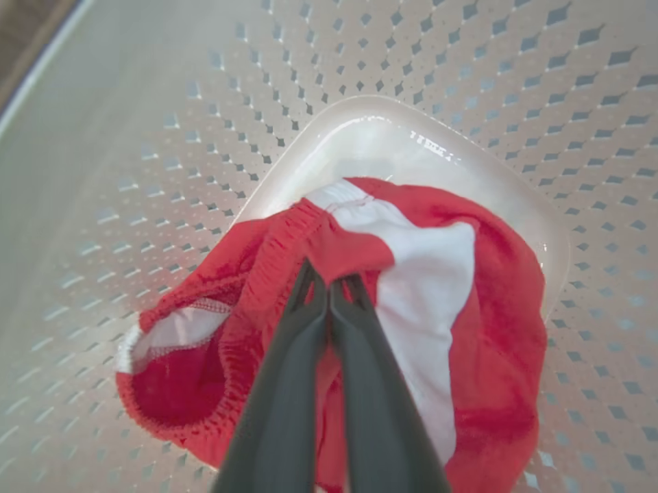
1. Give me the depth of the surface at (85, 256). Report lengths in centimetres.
13.2 centimetres
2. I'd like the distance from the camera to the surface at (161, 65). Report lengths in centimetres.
10.3 centimetres
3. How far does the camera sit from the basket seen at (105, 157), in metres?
0.111 metres
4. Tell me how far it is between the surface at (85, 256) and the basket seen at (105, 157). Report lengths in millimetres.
45 millimetres
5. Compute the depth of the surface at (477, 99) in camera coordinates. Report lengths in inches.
5.9 inches
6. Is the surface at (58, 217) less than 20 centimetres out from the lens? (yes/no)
yes
